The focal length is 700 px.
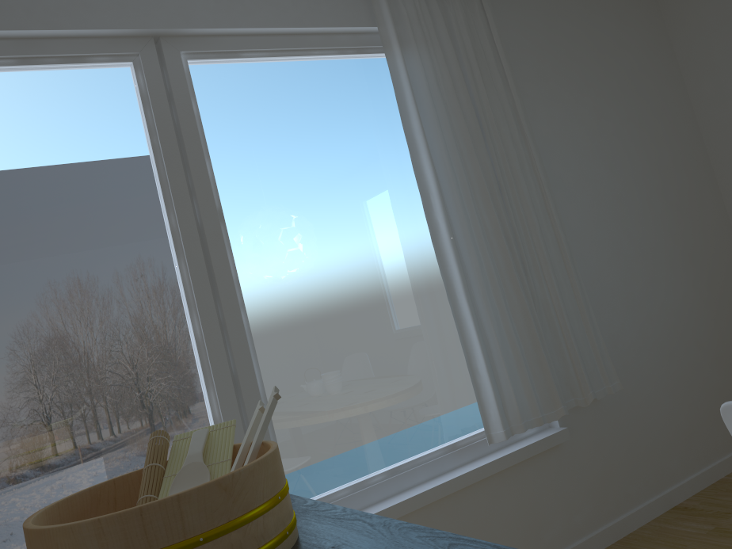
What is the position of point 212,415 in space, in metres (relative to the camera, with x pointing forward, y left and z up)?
(2.51, 0.54, -0.49)

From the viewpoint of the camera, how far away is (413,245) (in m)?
3.06

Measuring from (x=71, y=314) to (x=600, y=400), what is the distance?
2323mm

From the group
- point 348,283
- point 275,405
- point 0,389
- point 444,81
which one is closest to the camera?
point 275,405

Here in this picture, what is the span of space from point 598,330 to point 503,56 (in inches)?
54.0

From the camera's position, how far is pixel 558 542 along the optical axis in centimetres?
304

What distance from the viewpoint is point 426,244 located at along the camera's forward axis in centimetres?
310

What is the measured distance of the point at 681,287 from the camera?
3.73 m

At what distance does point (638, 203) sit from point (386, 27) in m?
1.67

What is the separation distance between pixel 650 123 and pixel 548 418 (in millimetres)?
1893

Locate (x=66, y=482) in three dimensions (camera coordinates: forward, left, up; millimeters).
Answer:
(2272, 943, -652)

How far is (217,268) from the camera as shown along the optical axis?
259 cm

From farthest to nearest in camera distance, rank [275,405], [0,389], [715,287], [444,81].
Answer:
[715,287] → [444,81] → [0,389] → [275,405]

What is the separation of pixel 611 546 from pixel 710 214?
195 cm

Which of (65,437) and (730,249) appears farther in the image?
(730,249)

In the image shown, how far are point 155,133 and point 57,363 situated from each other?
2.88 ft

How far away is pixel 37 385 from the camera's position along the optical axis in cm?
227

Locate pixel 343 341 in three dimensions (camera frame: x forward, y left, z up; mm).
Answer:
(2822, 90, -266)

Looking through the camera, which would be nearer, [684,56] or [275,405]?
[275,405]

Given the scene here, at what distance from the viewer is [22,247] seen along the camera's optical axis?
2.32 m

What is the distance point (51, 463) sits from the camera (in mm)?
2260

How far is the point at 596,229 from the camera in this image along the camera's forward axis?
3503mm

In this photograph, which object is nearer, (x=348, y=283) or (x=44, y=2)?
(x=44, y=2)
